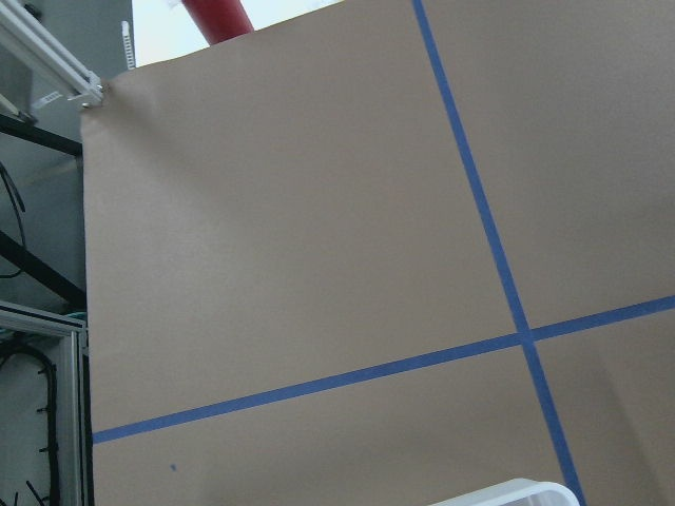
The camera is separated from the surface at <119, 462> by 0.439 m.
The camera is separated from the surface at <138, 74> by 0.570 m.
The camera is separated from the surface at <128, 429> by 0.447 m.
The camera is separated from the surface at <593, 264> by 0.404 m.
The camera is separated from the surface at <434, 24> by 0.505 m.
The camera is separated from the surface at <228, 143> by 0.515 m.
